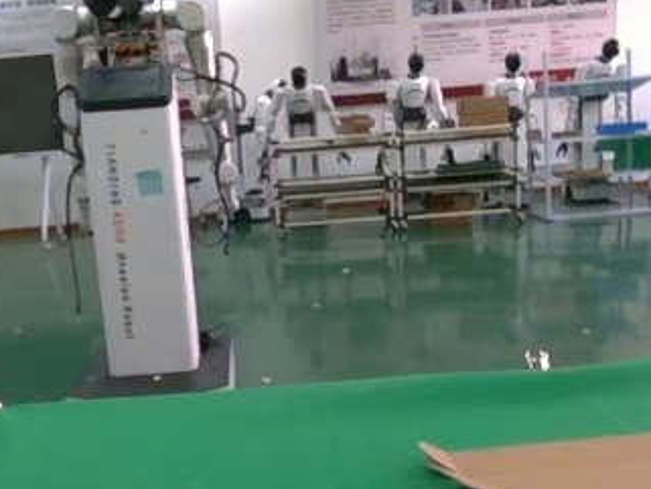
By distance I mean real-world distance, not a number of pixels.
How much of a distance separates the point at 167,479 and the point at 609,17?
6.995 metres

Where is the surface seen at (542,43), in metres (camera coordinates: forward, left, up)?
(6.943, -1.753, 1.621)

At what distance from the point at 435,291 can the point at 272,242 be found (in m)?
1.576

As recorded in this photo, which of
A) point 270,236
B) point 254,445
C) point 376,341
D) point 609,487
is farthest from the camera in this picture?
point 270,236

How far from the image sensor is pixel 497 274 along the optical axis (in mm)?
4570

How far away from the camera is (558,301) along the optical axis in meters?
4.057

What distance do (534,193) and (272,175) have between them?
201.9cm

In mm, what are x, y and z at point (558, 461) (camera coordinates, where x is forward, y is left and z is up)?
(695, -201, -188)

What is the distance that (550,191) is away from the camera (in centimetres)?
639.3

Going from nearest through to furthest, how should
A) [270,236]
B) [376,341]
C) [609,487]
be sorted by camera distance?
[609,487], [376,341], [270,236]

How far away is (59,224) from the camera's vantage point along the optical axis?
21.538 feet

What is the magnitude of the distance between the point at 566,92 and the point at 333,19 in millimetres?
1938

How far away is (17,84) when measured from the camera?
20.443 feet

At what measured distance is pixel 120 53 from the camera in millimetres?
2712

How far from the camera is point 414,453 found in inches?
29.00

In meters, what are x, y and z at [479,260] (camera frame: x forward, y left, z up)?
(4.897, -0.908, -0.108)

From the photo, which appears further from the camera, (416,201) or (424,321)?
(416,201)

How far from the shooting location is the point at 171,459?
73.3cm

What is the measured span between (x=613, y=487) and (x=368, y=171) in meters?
5.674

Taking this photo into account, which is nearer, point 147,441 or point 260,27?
point 147,441

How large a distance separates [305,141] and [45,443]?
210.90 inches

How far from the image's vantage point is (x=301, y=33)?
680.5 centimetres

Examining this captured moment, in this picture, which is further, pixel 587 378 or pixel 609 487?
pixel 587 378
